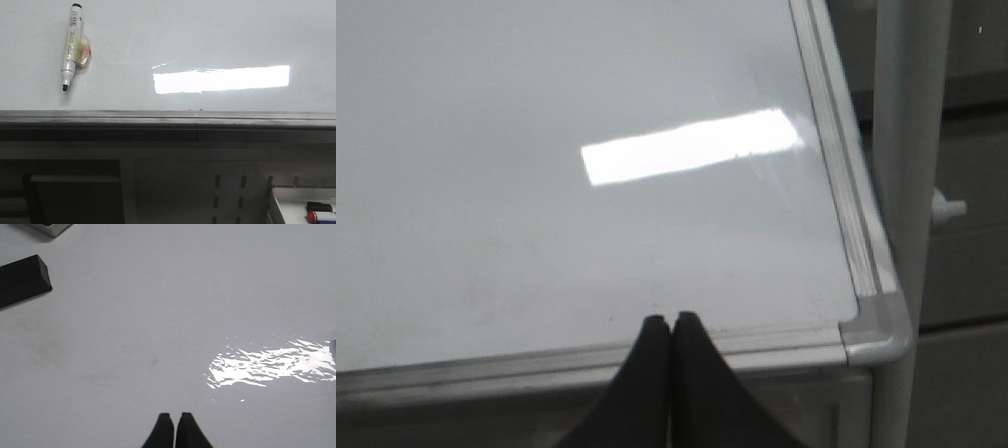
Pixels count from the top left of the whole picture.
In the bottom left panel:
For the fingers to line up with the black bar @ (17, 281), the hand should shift 21 cm left.
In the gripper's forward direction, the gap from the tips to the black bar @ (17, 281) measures 31 cm.
